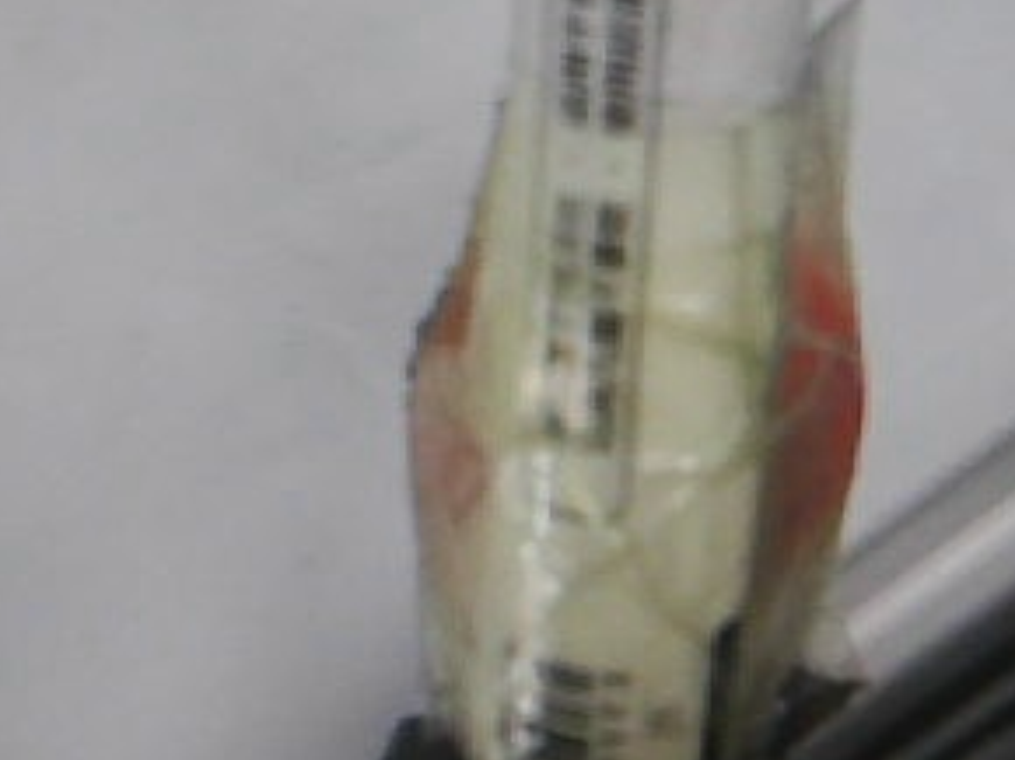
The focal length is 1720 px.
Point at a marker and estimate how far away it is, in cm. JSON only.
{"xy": [642, 264], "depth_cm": 8.4}
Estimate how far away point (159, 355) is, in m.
0.179
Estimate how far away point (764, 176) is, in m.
0.083
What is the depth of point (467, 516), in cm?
9.3
